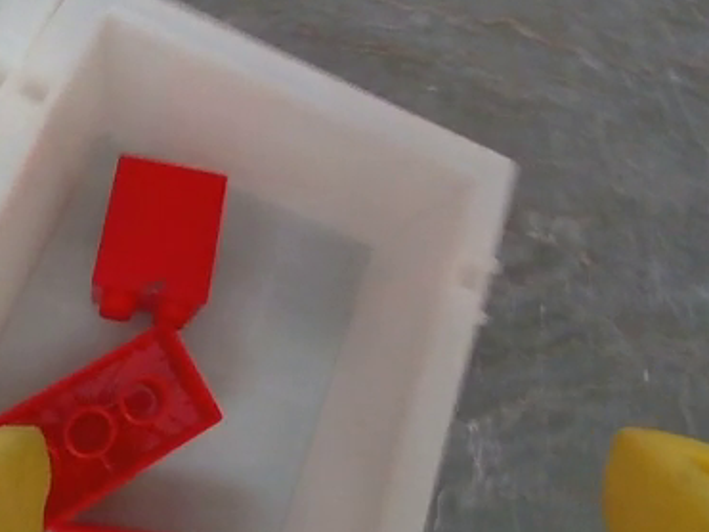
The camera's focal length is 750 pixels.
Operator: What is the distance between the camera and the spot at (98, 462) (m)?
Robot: 0.201 meters
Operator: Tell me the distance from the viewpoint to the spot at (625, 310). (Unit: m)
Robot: 0.292 meters
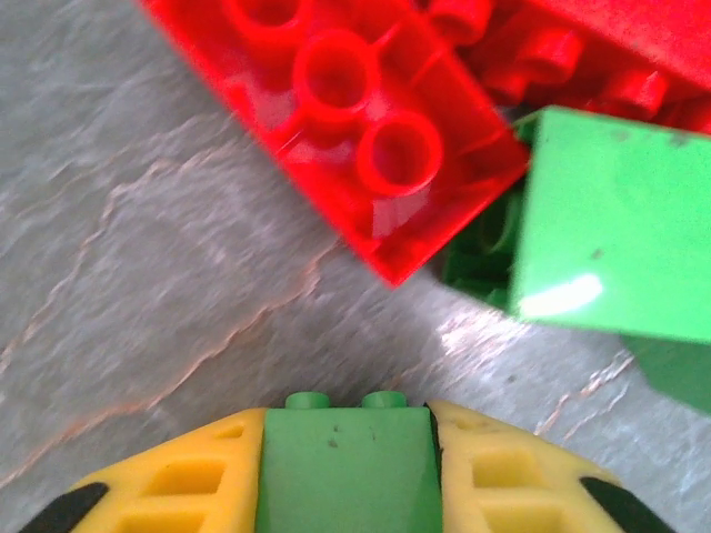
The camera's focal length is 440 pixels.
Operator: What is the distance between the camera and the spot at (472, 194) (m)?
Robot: 0.078 meters
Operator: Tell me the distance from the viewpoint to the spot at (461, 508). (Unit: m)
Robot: 0.056 meters
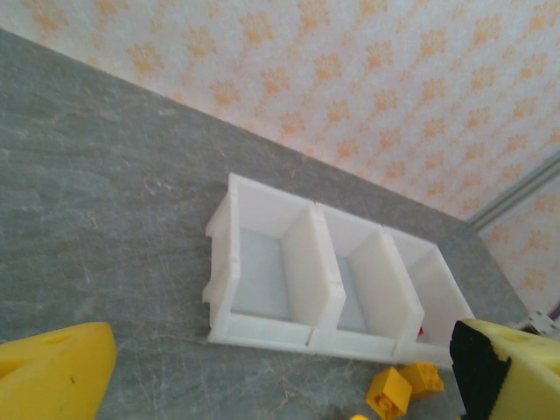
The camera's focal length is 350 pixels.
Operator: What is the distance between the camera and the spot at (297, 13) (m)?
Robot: 0.544 meters
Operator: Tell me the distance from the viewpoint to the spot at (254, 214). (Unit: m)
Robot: 0.444 meters
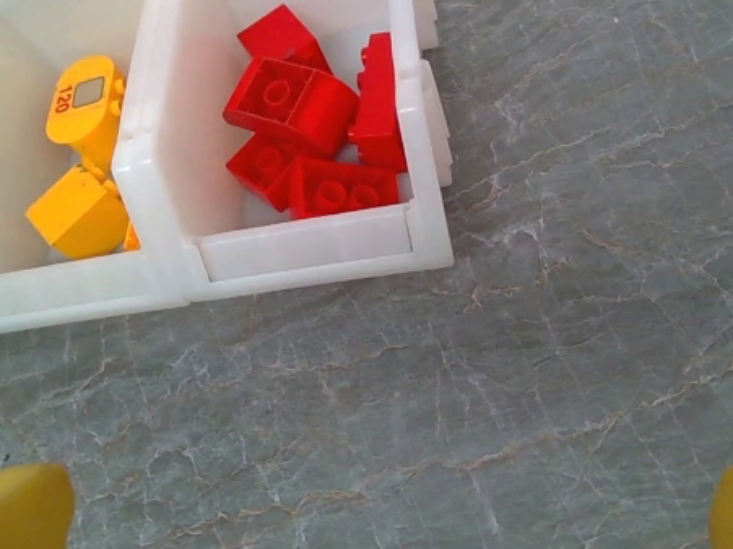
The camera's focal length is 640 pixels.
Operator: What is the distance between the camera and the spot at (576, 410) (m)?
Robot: 0.244 meters
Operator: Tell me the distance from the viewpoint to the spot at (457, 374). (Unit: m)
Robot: 0.265 meters
